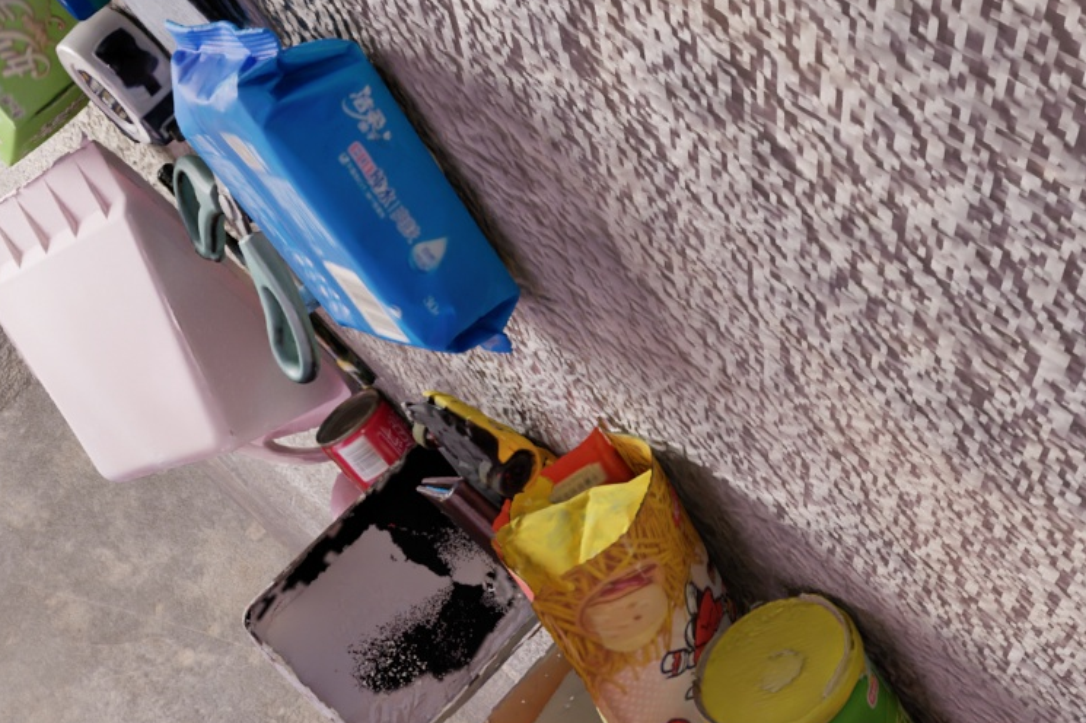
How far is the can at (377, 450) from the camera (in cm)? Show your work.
Edges: (342, 402), (489, 549)
Real size ≈ 14.1 cm
Size in pixels = √((489 − 342)² + (549 − 402)²) = 208 px
Focal length ≈ 1340 px
Depth = focal length × real size ÷ size in pixels = 1340 × 14.1 ÷ 208 = 90.8 cm
